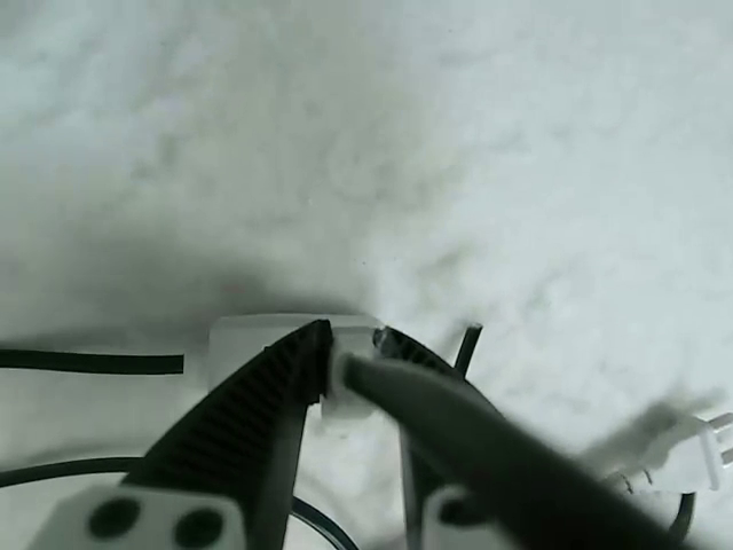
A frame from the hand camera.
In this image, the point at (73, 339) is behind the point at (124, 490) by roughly 7.2 centimeters.
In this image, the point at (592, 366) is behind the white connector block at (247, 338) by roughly 2.3 centimeters.
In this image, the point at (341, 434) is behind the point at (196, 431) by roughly 6.6 centimeters.
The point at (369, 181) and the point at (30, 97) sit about 9.5 centimeters from each other.
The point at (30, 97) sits 14.1 centimeters from the camera.
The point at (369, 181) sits 15.3 centimeters from the camera.
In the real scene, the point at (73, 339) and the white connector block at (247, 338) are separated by 5.0 centimeters, point to point.
